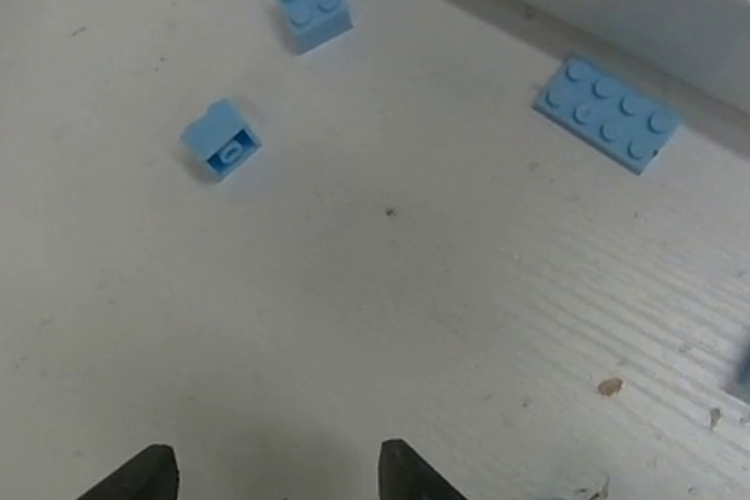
Suppose a robot labels objects in order along a horizontal pass, and the small blue brick seen at 595,105 gets a later label than the blue cube seen at 221,141. Did it start at the right or left? -> left
Tapping the small blue brick seen at 595,105 on its left side as the camera sees it: will that move the small blue brick seen at 595,105 away from the blue cube seen at 221,141? -> yes
